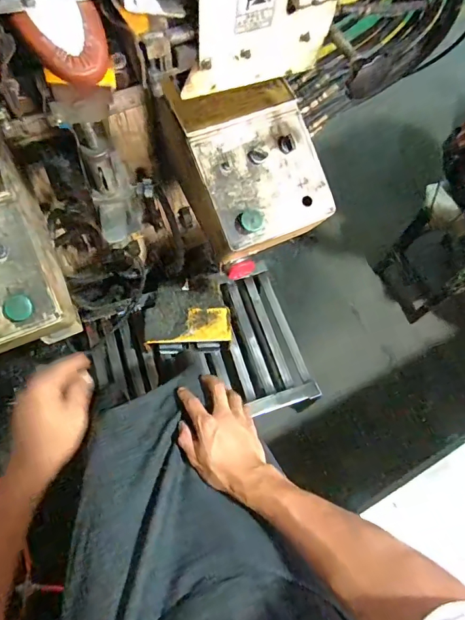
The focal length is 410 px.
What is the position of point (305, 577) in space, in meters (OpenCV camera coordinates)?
(0.086, 0.316, 0.504)

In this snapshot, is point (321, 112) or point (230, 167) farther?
point (321, 112)

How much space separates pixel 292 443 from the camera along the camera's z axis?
1266mm

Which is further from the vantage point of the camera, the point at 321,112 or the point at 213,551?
the point at 321,112

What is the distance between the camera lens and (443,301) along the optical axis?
4.403 ft

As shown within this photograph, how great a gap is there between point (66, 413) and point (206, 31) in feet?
1.58

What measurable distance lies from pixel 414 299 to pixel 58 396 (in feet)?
4.32

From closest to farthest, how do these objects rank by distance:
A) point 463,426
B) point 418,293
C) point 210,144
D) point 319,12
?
point 319,12 → point 210,144 → point 463,426 → point 418,293

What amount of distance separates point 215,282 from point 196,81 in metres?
0.68

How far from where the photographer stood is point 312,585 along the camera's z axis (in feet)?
1.64

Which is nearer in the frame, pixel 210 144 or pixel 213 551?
pixel 213 551

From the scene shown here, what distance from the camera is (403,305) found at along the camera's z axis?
1514 millimetres

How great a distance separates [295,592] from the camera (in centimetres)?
49.6

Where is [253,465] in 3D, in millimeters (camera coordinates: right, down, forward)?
(27, 199, 533)

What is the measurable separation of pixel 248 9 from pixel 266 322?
0.84 meters

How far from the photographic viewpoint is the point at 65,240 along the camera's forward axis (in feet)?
3.79

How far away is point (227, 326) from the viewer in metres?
1.08

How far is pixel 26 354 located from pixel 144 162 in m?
0.61

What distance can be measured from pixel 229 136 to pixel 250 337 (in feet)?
2.02

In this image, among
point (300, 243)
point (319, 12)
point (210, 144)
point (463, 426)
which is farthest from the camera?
point (300, 243)

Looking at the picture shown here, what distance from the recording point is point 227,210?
2.434 ft

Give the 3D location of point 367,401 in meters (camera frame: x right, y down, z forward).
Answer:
(0.389, 0.262, 1.191)

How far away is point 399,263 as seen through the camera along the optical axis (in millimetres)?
1452
